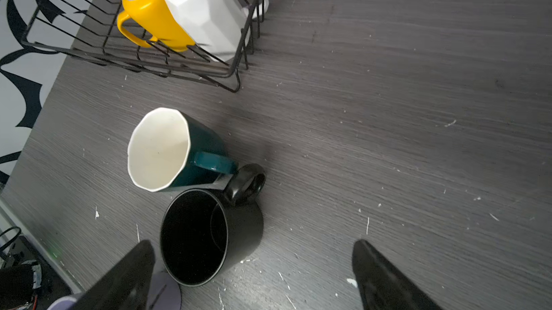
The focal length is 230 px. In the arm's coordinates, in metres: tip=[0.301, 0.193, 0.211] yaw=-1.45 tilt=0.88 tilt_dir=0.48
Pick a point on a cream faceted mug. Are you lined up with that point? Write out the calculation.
Cream faceted mug: at (206, 12)
Going straight down, the gripper lands at: (322, 223)
Error right in the image ≈ -0.092 m
Error up in the image ≈ 0.209 m
Image right, in the arm's axes = (cos(yaw), sin(yaw)) = (cos(-1.45), sin(-1.45)) = (0.121, -0.993)
Image up, in the arm's axes = (-sin(yaw), cos(yaw)) = (0.993, 0.121)
Move = error right × image right + error up × image up = -0.092 × (0.121, -0.993) + 0.209 × (0.993, 0.121) = (0.196, 0.117) m
Target = tip + move = (0.301, 0.193) + (0.196, 0.117) = (0.497, 0.310) m
Distance to move = √(0.196² + 0.117²) = 0.228 m
Lined up (within 0.02 m)? 0.228 ≥ 0.02, so no
